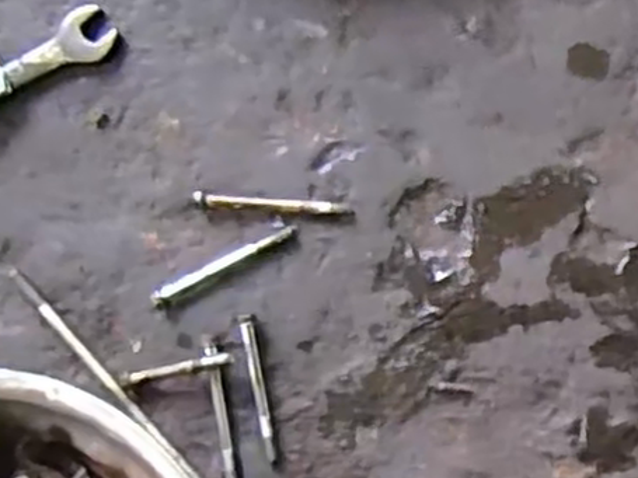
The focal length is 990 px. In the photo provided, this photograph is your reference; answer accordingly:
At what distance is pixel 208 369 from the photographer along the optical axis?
0.44 meters

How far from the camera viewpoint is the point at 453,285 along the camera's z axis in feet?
1.41

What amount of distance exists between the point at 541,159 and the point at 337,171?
0.297 feet

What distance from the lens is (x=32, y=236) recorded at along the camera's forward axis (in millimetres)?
477

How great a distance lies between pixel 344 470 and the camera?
17.12 inches

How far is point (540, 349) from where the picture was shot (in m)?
0.42

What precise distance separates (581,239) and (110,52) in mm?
229

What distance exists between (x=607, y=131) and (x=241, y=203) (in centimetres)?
16.5

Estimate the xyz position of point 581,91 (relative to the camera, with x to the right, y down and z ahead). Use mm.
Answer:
(115, -64, 426)

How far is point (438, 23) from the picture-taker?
1.459 feet

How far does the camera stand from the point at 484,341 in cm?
42.3

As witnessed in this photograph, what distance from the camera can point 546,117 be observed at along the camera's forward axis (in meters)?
0.43

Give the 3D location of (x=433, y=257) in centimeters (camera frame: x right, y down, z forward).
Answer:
(5.2, 0.8, 43.3)

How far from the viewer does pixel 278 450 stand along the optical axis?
0.44m

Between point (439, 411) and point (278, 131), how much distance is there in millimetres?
144

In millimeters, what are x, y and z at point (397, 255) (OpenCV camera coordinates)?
(36, 8, 436)

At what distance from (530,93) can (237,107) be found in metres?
0.13

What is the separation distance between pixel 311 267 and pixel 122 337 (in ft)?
0.31
